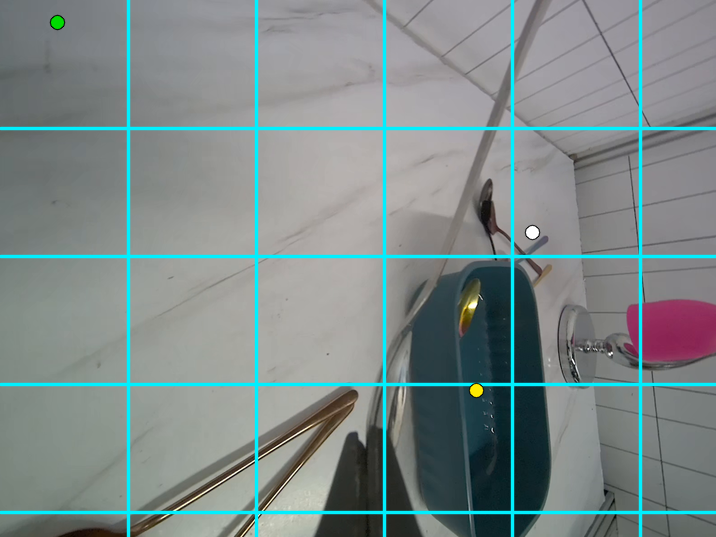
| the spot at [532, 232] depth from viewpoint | 21.0 in. |
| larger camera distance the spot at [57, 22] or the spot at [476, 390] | The spot at [476, 390]. |
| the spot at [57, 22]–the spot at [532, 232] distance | 23.4 in. |
